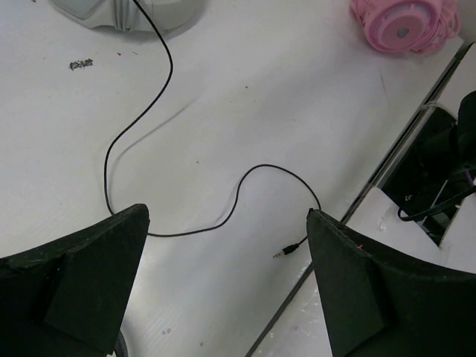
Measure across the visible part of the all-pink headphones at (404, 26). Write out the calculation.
Actual size: about 16.0 cm
Edges: (363, 26), (460, 26)
Apparent size = 460 - 363 = 97 px
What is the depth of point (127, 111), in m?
0.36
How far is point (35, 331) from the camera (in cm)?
7.0
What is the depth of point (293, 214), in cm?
37.7
